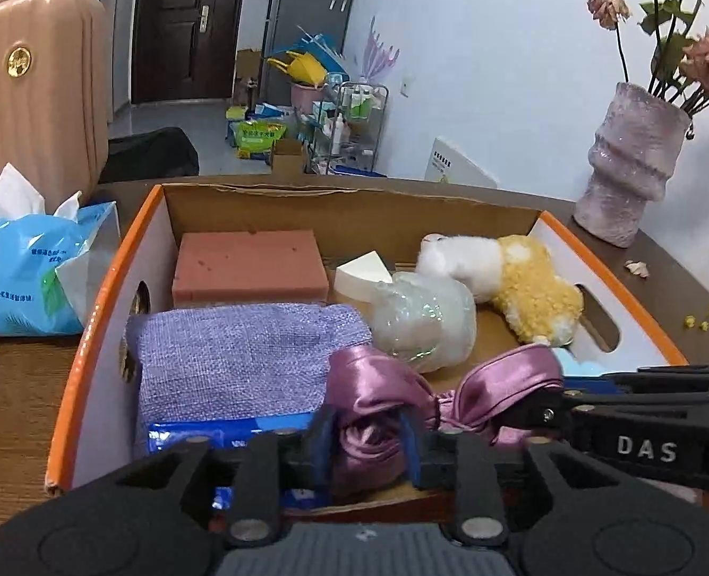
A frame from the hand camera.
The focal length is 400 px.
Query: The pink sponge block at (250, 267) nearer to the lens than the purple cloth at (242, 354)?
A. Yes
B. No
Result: B. No
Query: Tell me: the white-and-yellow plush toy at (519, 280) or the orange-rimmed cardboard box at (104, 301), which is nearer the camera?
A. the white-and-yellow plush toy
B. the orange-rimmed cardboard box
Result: B. the orange-rimmed cardboard box
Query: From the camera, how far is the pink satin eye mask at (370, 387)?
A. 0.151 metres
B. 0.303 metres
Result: A. 0.151 metres
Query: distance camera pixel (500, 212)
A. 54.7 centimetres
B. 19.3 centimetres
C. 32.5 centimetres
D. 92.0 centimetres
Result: C. 32.5 centimetres
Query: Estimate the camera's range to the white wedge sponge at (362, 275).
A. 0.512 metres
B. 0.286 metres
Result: B. 0.286 metres
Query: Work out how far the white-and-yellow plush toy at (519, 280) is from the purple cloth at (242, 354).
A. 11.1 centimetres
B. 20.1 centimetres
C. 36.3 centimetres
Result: B. 20.1 centimetres
